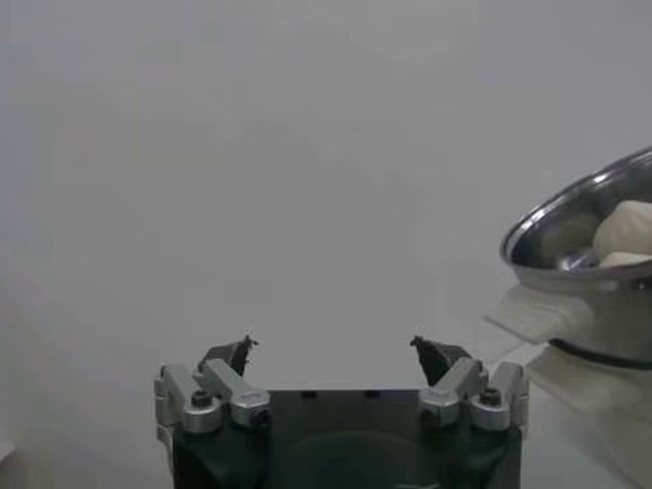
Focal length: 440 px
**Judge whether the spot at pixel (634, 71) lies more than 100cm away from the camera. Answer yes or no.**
No

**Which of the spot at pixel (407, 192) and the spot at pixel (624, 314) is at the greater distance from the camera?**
The spot at pixel (407, 192)

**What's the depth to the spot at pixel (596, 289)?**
28.3cm

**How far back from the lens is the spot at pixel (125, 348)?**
60.5cm

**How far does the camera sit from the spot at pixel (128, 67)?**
56.1cm

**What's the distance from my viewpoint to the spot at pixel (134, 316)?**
60.0cm

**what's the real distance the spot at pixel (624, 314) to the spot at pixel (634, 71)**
50.8cm

